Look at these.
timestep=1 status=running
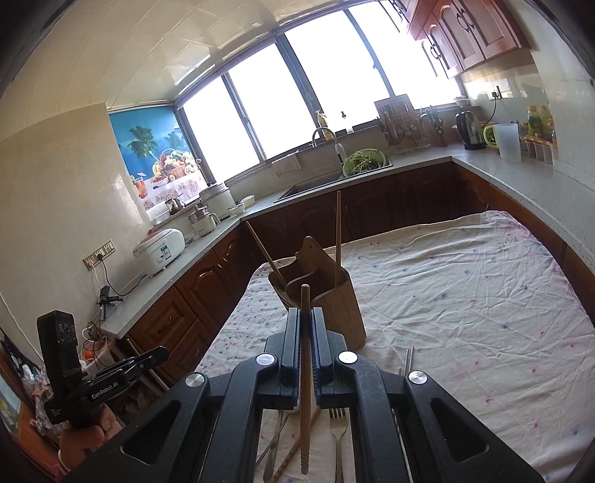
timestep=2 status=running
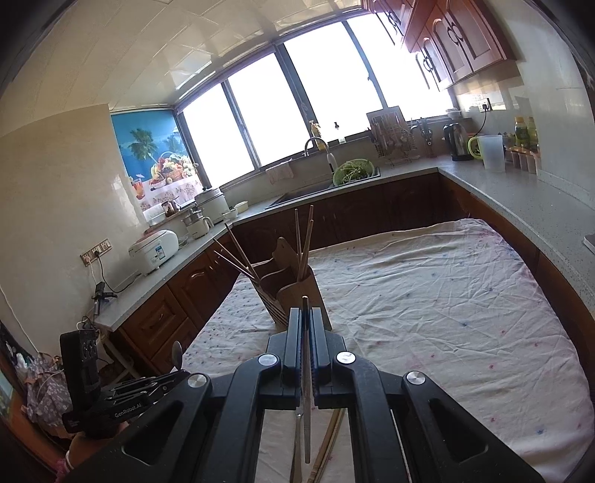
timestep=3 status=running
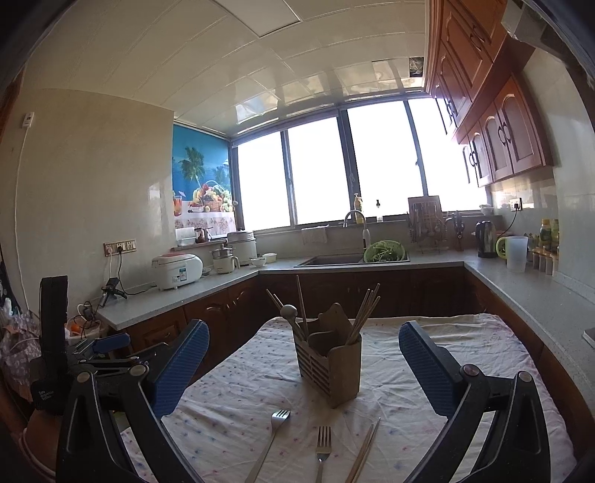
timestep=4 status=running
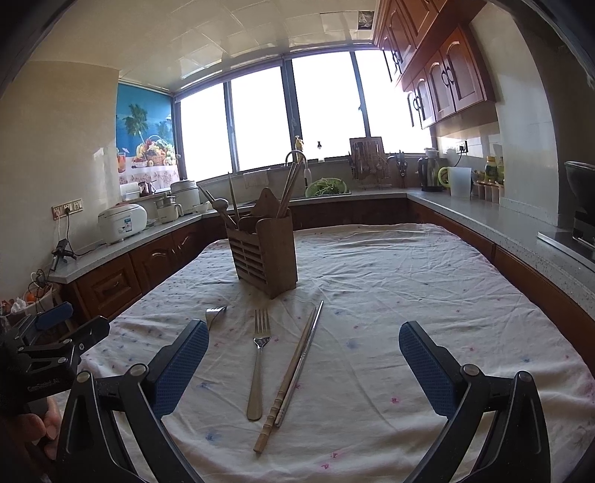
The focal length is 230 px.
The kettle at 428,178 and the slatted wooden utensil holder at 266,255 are 131 centimetres apart.
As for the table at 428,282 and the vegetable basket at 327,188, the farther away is the vegetable basket.
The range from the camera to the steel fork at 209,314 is 34 centimetres.
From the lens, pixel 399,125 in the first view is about 125 centimetres away.
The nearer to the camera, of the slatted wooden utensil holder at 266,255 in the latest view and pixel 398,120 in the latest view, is the slatted wooden utensil holder at 266,255 in the latest view.
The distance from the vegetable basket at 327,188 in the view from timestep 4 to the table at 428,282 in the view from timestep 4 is 134 centimetres.
